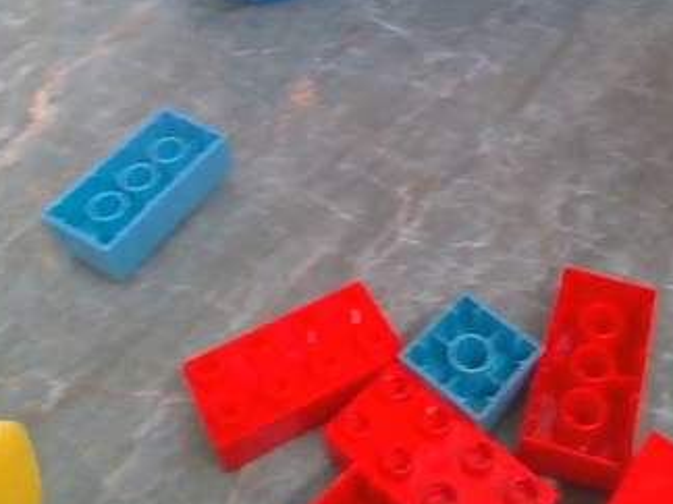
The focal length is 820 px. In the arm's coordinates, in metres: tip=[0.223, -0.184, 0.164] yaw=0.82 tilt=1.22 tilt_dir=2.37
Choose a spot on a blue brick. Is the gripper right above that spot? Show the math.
Blue brick: pixel (470, 353)
Going straight down, the gripper lands: below the image
Offset right in the image ≈ 0.015 m
Offset up in the image ≈ 0.094 m
Image right, in the arm's axes = (cos(yaw), sin(yaw)) = (cos(0.82), sin(0.82)) = (0.682, 0.731)
Image up, in the arm's axes = (-sin(yaw), cos(yaw)) = (-0.731, 0.682)
Move = offset right · image right + offset up · image up = 0.015 · (0.682, 0.731) + 0.094 · (-0.731, 0.682) = (-0.058, 0.075) m
New position = tip + move = (0.223, -0.184) + (-0.058, 0.075) = (0.165, -0.109) m
Distance to move = √((-0.058)² + 0.075²) = 0.095 m
Lined up (within 0.02 m)? 0.095 ≥ 0.02, so no
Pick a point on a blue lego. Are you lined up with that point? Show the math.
Blue lego: pixel (115, 218)
Going straight down, the gripper lands: below the image
Offset right in the image ≈ -0.110 m
Offset up in the image ≈ 0.142 m
Image right, in the arm's axes = (cos(yaw), sin(yaw)) = (cos(0.82), sin(0.82)) = (0.682, 0.731)
Image up, in the arm's axes = (-sin(yaw), cos(yaw)) = (-0.731, 0.682)
Move = offset right · image right + offset up · image up = -0.110 · (0.682, 0.731) + 0.142 · (-0.731, 0.682) = (-0.179, 0.016) m
New position = tip + move = (0.223, -0.184) + (-0.179, 0.016) = (0.044, -0.168) m
Distance to move = √((-0.179)² + 0.016²) = 0.180 m
Lined up (within 0.02 m)? 0.180 ≥ 0.02, so no
